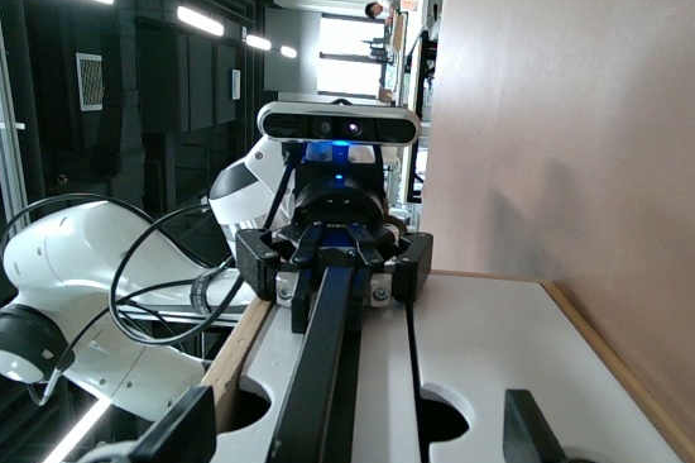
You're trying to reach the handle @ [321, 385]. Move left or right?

Left.

